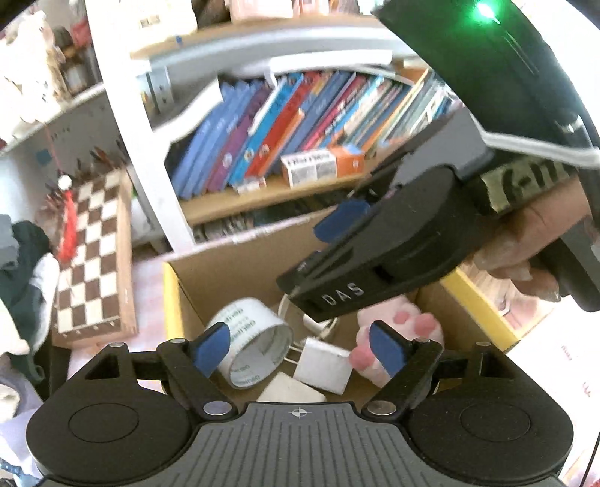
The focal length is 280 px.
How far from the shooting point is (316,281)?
119 millimetres

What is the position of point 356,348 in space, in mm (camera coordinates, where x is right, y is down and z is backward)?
(48, 78, -231)

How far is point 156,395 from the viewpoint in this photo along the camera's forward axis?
0.060 metres

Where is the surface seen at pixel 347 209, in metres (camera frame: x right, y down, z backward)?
(0.031, -0.033, -0.185)

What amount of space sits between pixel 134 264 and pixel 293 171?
1.057 feet

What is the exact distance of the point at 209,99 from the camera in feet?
1.149

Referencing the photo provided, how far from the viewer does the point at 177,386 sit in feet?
0.232

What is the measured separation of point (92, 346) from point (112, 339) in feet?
0.171

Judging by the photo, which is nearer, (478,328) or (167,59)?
(478,328)

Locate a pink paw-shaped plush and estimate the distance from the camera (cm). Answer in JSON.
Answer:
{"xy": [409, 326], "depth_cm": 22.3}

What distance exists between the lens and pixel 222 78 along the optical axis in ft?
1.257

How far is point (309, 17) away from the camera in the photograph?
28.5 cm

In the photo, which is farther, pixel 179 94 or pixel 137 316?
pixel 179 94

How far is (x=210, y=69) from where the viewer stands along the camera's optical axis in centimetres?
47.6

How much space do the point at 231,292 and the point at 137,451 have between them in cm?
26.5

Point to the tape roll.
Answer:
(251, 350)

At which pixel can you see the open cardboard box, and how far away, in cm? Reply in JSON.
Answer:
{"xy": [240, 269], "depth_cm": 28.7}

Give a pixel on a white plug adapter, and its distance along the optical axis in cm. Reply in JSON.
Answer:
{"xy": [322, 365], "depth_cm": 24.1}

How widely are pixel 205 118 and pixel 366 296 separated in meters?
0.429

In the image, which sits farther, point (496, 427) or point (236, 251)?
point (236, 251)

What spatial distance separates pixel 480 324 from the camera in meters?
0.183
